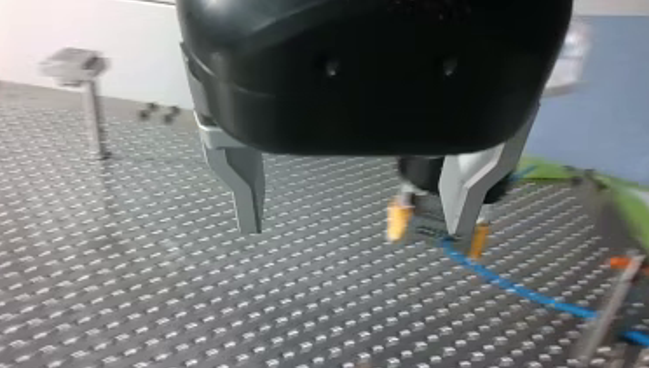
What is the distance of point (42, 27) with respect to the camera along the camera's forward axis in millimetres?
1116

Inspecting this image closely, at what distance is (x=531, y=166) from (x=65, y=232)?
0.521 meters

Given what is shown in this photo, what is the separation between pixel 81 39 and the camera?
1122 mm

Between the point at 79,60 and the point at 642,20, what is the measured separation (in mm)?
949

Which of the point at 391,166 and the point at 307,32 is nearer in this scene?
the point at 307,32

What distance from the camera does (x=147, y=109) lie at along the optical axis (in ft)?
2.225

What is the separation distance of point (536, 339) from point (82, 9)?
1060 mm

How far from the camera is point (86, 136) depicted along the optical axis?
590 millimetres

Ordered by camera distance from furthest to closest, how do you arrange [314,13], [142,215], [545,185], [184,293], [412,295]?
[545,185]
[142,215]
[412,295]
[184,293]
[314,13]

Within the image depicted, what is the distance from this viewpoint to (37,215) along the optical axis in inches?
17.86

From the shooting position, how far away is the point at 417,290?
1.406 ft

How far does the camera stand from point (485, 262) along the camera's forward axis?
1.557 ft

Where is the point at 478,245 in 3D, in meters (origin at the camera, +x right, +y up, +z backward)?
(0.105, -0.042, -0.362)

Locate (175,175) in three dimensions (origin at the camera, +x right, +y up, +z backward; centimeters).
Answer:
(-15.3, 0.9, -54.3)

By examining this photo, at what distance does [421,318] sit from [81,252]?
0.272 m

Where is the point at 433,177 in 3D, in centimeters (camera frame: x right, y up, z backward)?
(6.8, 0.4, -33.1)

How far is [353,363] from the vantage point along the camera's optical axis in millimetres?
352

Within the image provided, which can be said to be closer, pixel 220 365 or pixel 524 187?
pixel 220 365

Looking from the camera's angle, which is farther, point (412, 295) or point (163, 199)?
point (163, 199)

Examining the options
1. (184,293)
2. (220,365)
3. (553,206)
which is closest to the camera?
(220,365)

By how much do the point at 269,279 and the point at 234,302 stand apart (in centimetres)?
3.7

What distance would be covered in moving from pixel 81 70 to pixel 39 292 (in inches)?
8.88

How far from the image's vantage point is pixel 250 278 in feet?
1.365
